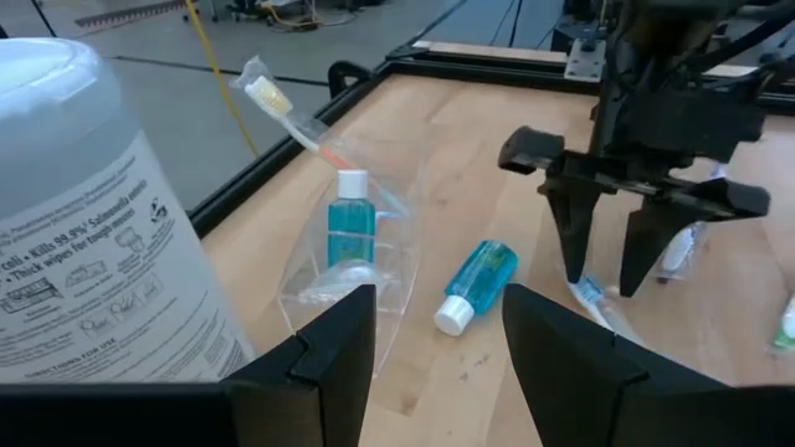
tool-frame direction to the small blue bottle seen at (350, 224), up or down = Down.
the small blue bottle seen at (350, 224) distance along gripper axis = 19 cm.
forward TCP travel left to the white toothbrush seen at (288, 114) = 20 cm.
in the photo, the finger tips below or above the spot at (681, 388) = Above.
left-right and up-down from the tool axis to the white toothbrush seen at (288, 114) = 9 cm to the left, 3 cm up.
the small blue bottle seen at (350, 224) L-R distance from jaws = 5 cm to the left.
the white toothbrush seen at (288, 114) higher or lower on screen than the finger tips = Higher.
